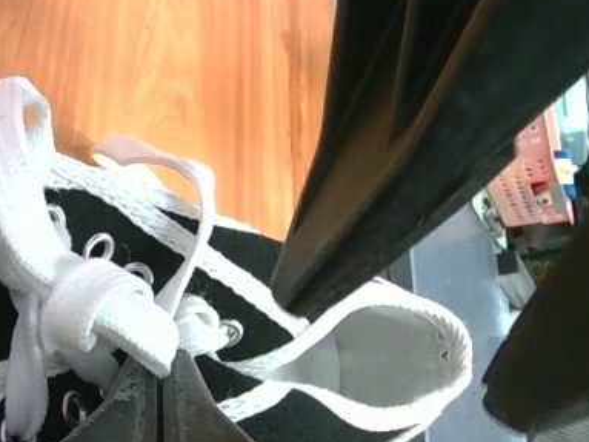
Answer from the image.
point (243, 421) z distance from camera: 153 millimeters
range to point (329, 19): 485 millimeters
Euclidean point (514, 107)–point (239, 59): 268 millimeters
point (239, 59) depth: 333 millimeters
point (243, 421) distance from point (329, 19): 381 millimeters
point (514, 107) camera depth: 78 millimeters
point (140, 261)–point (256, 205) distance: 174 millimeters
